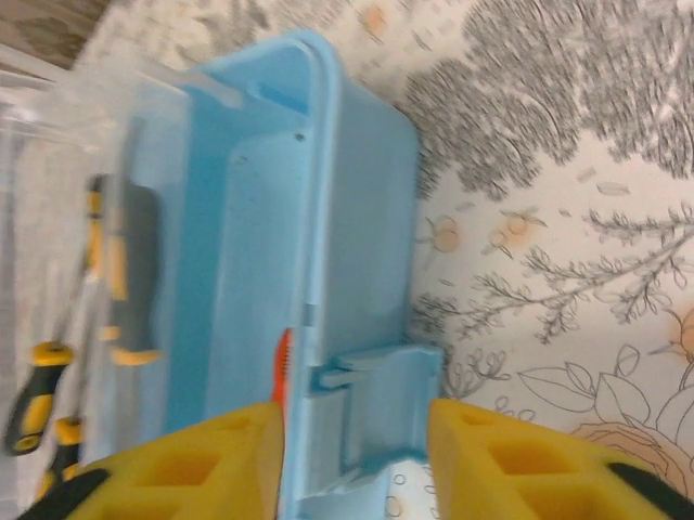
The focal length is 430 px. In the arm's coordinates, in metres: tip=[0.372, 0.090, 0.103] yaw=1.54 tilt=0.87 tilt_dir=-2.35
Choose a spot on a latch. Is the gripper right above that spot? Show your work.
Latch: at (374, 395)
Spot straight below the gripper: (509, 369)
Error right in the picture ≈ -0.033 m
Error up in the picture ≈ -0.007 m
Picture right, in the arm's axes = (cos(yaw), sin(yaw)) = (cos(1.54), sin(1.54)) = (0.031, 1.000)
Picture up, in the arm's axes = (-sin(yaw), cos(yaw)) = (-1.000, 0.031)
Move = error right × picture right + error up × picture up = -0.033 × (0.031, 1.000) + (-0.007) × (-1.000, 0.031) = (0.006, -0.033) m
New position = tip + move = (0.372, 0.090) + (0.006, -0.033) = (0.378, 0.057) m
Distance to move = √(0.006² + (-0.033)²) = 0.034 m
Lined up (within 0.02 m)? 0.034 ≥ 0.02, so no
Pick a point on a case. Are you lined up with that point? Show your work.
Case: at (369, 195)
Spot straight below the gripper: (509, 369)
Error right in the picture ≈ -0.029 m
Error up in the picture ≈ 0.064 m
Picture right, in the arm's axes = (cos(yaw), sin(yaw)) = (cos(1.54), sin(1.54)) = (0.031, 1.000)
Picture up, in the arm's axes = (-sin(yaw), cos(yaw)) = (-1.000, 0.031)
Move = error right × picture right + error up × picture up = -0.029 × (0.031, 1.000) + 0.064 × (-1.000, 0.031) = (-0.065, -0.027) m
New position = tip + move = (0.372, 0.090) + (-0.065, -0.027) = (0.307, 0.063) m
Distance to move = √((-0.065)² + (-0.027)²) = 0.070 m
Lined up (within 0.02 m)? 0.070 ≥ 0.02, so no
